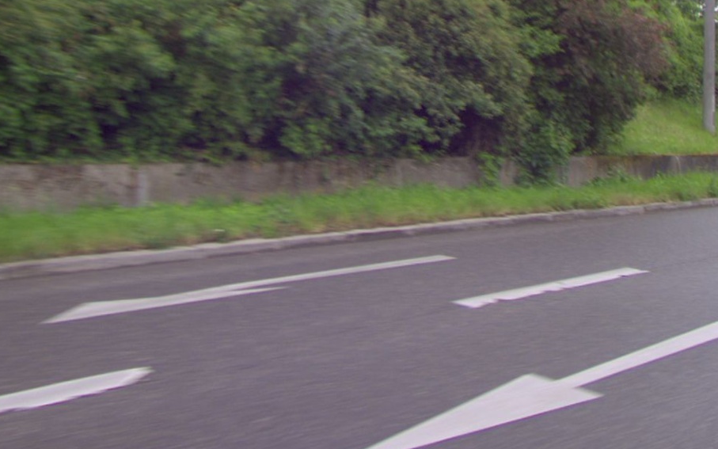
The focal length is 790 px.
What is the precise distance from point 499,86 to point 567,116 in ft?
10.8

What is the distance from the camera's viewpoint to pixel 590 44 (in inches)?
642

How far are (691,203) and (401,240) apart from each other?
27.4 ft

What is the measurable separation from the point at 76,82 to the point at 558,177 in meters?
10.6

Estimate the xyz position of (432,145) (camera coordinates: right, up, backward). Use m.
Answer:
(1.59, 1.65, -17.02)

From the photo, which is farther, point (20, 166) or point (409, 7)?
point (409, 7)

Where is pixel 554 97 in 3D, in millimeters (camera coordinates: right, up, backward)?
(4079, 2551, -16477)

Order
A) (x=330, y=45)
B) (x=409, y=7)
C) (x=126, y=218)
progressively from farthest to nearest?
(x=409, y=7)
(x=330, y=45)
(x=126, y=218)

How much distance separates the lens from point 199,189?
11.3 m

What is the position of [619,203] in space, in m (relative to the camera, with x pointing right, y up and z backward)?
(4.79, 0.39, -14.90)

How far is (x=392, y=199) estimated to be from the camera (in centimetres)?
1157

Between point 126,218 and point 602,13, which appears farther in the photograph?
point 602,13

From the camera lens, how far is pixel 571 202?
1393 cm

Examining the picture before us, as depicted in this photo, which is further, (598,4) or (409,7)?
(598,4)

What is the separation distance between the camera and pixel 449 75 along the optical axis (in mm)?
14362

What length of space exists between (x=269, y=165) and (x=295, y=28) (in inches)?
82.7

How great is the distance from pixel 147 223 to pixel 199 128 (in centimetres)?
280

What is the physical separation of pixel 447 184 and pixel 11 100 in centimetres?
813

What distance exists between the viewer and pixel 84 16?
10663 millimetres

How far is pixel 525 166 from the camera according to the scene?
16.4 meters

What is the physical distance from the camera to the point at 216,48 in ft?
35.5

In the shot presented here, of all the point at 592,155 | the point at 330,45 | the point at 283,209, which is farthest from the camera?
the point at 592,155

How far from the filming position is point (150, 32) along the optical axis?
10666mm
